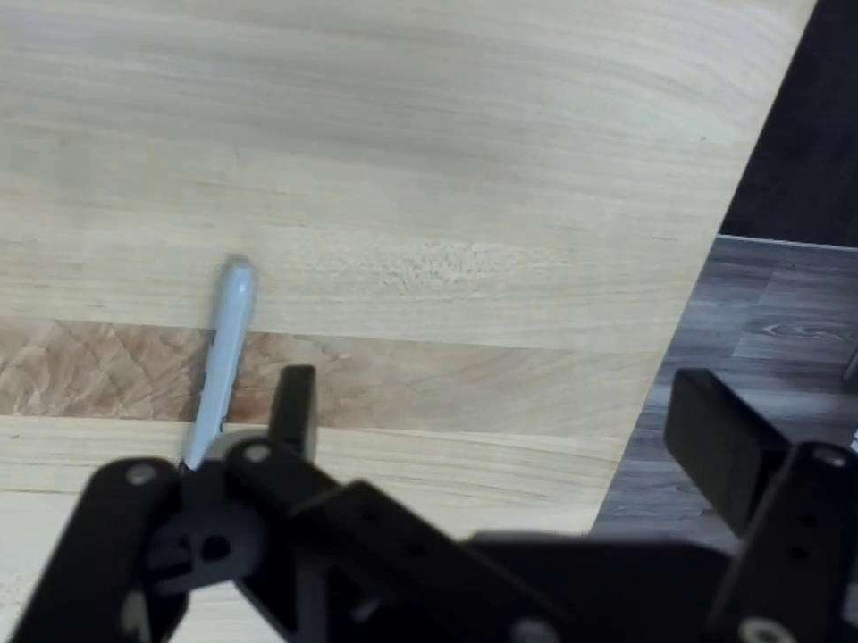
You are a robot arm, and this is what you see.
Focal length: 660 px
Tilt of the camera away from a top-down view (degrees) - 32 degrees
